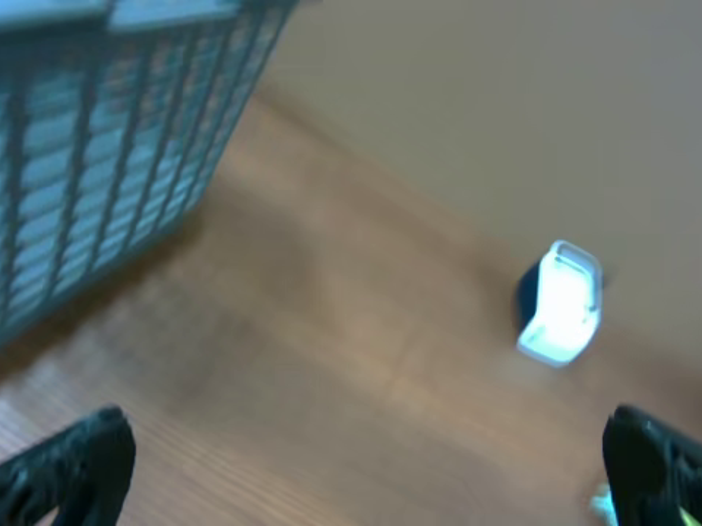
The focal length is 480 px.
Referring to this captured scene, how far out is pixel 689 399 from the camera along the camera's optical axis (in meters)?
0.700

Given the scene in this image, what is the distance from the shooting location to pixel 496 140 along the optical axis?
0.669 metres

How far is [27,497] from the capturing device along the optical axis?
0.069 m

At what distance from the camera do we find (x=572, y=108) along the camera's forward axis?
0.613 meters

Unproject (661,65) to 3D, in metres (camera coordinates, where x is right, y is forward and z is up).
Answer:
(0.375, 0.552, 0.239)

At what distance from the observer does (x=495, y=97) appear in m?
0.635

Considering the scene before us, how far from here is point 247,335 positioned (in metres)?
0.450

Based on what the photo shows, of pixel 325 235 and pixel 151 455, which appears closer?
pixel 151 455

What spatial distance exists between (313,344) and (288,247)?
128mm

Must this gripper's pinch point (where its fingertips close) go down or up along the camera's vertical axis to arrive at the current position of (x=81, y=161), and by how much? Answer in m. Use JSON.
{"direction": "up", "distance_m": 0.089}

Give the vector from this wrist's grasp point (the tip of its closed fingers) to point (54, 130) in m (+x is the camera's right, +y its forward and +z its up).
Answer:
(-0.142, 0.133, 0.096)

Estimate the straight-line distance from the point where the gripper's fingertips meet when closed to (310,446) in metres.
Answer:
0.332

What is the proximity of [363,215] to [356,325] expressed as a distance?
19.2 centimetres

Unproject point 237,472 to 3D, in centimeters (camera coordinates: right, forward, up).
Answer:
(-8.6, 36.5, -16.0)

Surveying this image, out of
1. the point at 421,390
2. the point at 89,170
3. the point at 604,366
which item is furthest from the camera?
the point at 604,366

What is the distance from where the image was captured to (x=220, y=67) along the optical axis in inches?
12.23

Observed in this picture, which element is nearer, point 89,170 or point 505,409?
point 89,170

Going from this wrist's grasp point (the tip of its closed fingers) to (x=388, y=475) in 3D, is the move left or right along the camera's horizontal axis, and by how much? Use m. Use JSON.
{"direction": "right", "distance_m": 0.030}

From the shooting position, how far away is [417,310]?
0.571 m

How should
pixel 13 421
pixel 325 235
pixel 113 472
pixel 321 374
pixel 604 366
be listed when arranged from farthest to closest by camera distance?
pixel 604 366 > pixel 325 235 > pixel 321 374 > pixel 13 421 > pixel 113 472

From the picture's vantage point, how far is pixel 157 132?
307mm

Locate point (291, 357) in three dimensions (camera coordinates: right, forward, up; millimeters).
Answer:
(-56, 454, -90)

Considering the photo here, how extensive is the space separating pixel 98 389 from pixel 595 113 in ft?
2.093

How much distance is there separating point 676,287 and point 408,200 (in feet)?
1.442

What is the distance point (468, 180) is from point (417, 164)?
0.082m

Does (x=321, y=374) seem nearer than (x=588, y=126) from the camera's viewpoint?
Yes

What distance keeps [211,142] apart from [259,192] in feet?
0.668
